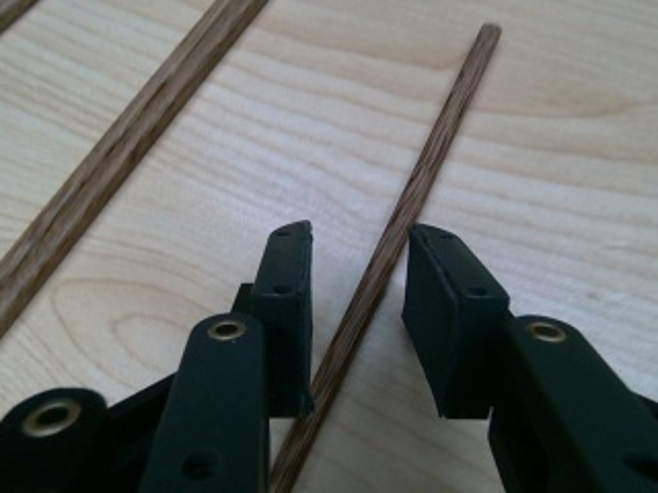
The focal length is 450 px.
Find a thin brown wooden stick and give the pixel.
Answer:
[404, 220]

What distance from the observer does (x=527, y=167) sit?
13.1 centimetres

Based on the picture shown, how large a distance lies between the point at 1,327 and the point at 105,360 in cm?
3.1

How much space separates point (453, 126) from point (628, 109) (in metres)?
0.054

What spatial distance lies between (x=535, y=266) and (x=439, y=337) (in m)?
0.055

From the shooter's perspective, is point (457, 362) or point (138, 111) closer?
point (457, 362)

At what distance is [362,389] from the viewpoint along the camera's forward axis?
4.18 inches

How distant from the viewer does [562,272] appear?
0.382 feet

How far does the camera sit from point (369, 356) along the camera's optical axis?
0.109 metres

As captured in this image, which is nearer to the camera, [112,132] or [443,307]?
[443,307]

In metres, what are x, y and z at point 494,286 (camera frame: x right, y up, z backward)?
(0.027, -0.007, -0.073)

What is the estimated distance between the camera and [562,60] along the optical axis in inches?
5.82

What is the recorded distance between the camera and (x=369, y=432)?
102mm

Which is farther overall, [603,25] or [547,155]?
[603,25]

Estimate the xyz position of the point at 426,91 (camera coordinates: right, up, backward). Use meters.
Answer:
(0.032, 0.050, -0.145)

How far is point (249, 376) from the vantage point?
5.9 centimetres

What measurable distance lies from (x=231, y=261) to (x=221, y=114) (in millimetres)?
53

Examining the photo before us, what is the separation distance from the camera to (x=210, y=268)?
12.1 cm
